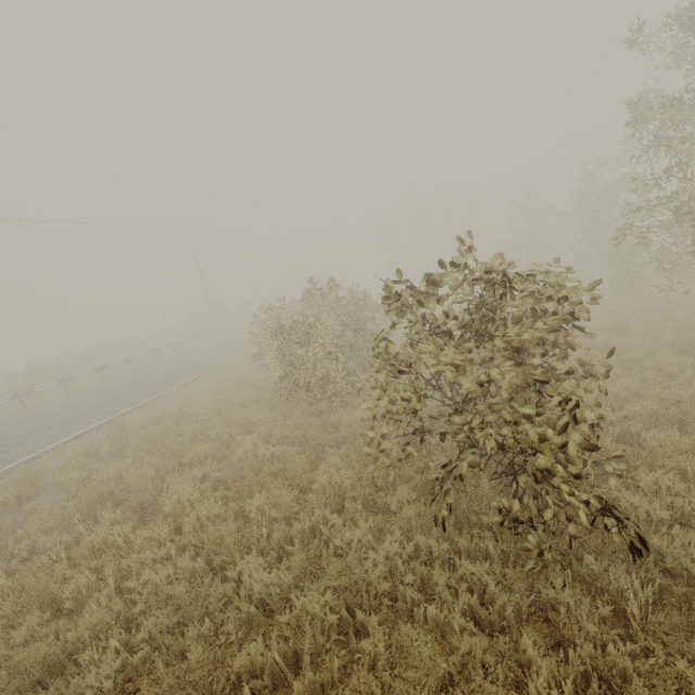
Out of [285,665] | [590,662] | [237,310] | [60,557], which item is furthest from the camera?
[237,310]

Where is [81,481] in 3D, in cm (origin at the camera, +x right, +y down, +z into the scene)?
(-627, 317, 821)

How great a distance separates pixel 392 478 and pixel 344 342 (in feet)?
19.0

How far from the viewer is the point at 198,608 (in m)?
4.08

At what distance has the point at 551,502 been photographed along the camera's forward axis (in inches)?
140

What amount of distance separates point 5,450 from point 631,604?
15124 mm

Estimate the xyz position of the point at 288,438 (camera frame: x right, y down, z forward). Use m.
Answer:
(-1.34, 2.05, 7.86)

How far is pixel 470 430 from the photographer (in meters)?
3.86

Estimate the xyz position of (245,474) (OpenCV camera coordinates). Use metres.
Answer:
(-1.81, 2.26, 6.21)

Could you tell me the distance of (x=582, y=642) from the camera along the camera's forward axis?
294 centimetres

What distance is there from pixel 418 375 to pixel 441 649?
275 cm

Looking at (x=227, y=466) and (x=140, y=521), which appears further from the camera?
(x=227, y=466)

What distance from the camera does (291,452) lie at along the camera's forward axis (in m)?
6.94

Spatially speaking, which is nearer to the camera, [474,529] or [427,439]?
[474,529]

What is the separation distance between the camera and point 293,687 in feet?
10.2

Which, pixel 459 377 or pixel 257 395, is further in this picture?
pixel 257 395

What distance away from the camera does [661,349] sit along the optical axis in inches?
373

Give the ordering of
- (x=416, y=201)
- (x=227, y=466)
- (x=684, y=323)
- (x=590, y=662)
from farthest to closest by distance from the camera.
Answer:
(x=416, y=201) > (x=684, y=323) > (x=227, y=466) > (x=590, y=662)

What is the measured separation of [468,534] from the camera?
471cm

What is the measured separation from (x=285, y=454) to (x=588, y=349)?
5.68 m

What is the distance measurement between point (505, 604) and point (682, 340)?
9534 mm

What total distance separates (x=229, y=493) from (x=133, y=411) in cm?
851
